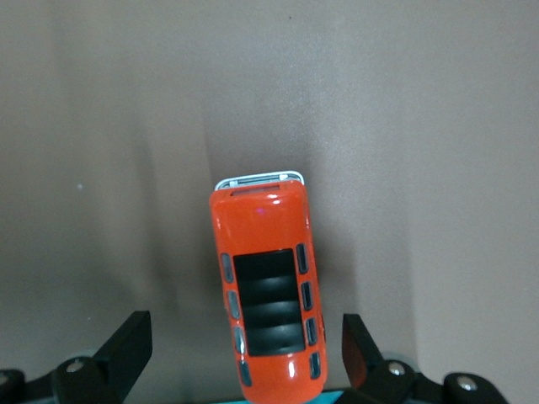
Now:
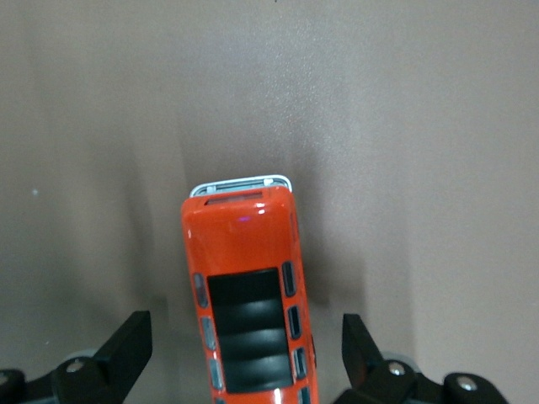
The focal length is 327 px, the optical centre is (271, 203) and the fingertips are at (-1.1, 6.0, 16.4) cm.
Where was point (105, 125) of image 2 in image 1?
[139, 127]
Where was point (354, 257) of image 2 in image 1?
[359, 244]
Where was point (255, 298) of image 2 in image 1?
[273, 274]
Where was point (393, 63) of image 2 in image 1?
[395, 71]
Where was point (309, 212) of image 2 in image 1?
[319, 204]
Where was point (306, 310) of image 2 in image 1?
[316, 286]
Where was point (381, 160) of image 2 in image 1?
[384, 158]
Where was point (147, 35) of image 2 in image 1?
[177, 49]
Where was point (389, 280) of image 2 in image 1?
[391, 266]
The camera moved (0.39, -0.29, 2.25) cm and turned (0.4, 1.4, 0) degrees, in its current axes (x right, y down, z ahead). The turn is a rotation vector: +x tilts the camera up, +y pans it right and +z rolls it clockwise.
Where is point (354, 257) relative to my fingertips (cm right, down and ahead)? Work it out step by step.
Same point in image 1: (359, 244)
Lens distortion: small
Corrected for the turn = (359, 244) rotated by (-0.4, -1.4, 0) degrees = (351, 246)
Shift in y = 246 - 257 = -11 px
Pixels from centre = 246 - 203 = 43 px
Depth = (focal length * move down - pixels from centre * move ahead) / shift = (327 * (-0.29) - 43 * 2.25) / (-11) = (-94.83 - 96.75) / (-11) = -191.58 / (-11) = 17.4 cm
Right of the camera = (x - centre x) * depth / focal length = (354 - 271) * 17.4 / 327 = 4.4 cm
Down from the camera = (y - centre y) * depth / focal length = (257 - 203) * 17.4 / 327 = 2.9 cm
Offset = (right, down, depth) - fingertips = (4.4, 2.9, 17.4) - (-1.1, 6.0, 16.4) = (5.5, -3.1, 1.0) cm
If I closed now, would that point be between the fingertips? no
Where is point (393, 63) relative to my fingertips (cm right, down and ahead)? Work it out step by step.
Same point in image 1: (395, 71)
Lens distortion: small
Corrected for the turn = (395, 71) rotated by (-0.4, -1.4, 0) degrees = (386, 75)
Shift in y = 75 - 63 = 12 px
Pixels from centre = 75 - 203 = -128 px
Depth = (focal length * move down - pixels from centre * move ahead) / shift = (327 * (-0.29) - (-128) * 2.25) / 12 = (-94.83 - (-288)) / 12 = 193.17 / 12 = 16.1 cm
Right of the camera = (x - centre x) * depth / focal length = (393 - 271) * 16.1 / 327 = 6.0 cm
Down from the camera = (y - centre y) * depth / focal length = (63 - 203) * 16.1 / 327 = -6.9 cm
Offset = (right, down, depth) - fingertips = (6.0, -6.9, 16.1) - (-1.1, 6.0, 16.4) = (7.1, -12.9, -0.3) cm
If I closed now, would that point be between the fingertips? no
